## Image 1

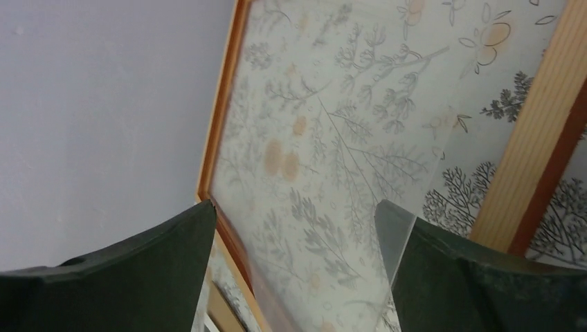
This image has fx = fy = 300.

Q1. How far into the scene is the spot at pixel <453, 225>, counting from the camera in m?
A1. 0.147 m

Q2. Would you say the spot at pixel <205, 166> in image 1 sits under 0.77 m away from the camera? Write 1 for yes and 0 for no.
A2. 1

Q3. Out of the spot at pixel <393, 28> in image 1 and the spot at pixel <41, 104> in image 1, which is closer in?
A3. the spot at pixel <393, 28> in image 1

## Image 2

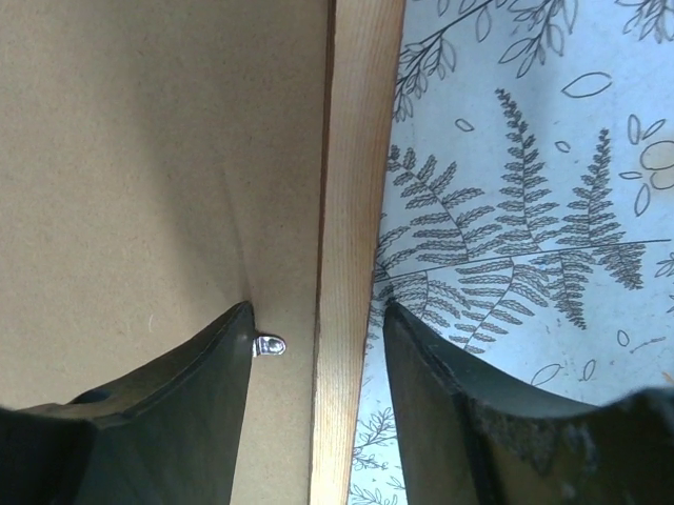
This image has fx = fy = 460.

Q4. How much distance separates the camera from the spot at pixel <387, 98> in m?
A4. 0.120 m

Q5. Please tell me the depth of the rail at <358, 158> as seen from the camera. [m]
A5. 0.127 m

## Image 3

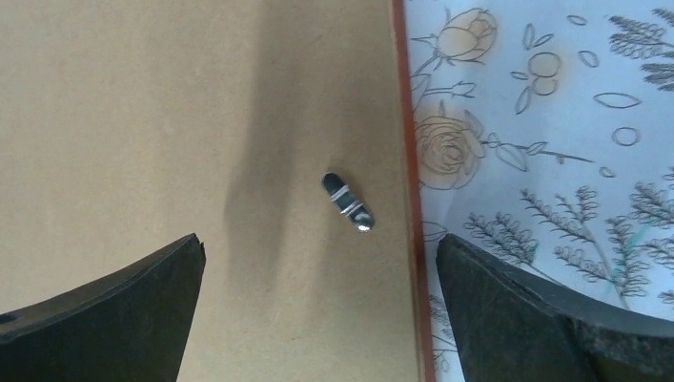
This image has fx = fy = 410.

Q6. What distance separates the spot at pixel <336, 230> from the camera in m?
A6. 0.160 m

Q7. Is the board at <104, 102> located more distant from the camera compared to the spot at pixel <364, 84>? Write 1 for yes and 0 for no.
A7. 1

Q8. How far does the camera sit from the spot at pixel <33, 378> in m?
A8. 0.061 m

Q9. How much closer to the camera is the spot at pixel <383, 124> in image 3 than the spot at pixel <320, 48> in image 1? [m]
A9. 0.117 m

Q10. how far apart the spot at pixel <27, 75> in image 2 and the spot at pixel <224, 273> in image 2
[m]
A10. 0.080 m

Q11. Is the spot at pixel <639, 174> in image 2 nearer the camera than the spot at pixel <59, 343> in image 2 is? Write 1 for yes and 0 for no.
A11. 1

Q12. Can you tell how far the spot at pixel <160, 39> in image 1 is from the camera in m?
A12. 0.481 m

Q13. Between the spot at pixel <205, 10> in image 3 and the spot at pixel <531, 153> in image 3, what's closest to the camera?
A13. the spot at pixel <531, 153> in image 3

